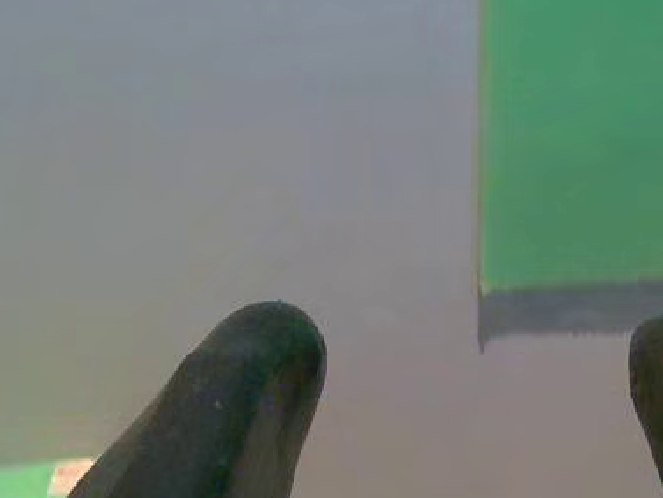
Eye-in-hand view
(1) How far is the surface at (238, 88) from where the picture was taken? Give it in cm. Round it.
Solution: Approximately 33 cm.
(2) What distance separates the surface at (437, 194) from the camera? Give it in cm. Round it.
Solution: The camera is 37 cm from the surface at (437, 194).
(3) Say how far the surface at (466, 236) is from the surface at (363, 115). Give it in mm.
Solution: Around 92 mm, point to point.
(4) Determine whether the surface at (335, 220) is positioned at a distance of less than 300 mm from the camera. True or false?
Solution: false
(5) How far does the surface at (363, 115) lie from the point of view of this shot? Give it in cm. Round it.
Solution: Its depth is about 34 cm.
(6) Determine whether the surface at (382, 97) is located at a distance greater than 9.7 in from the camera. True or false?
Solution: true
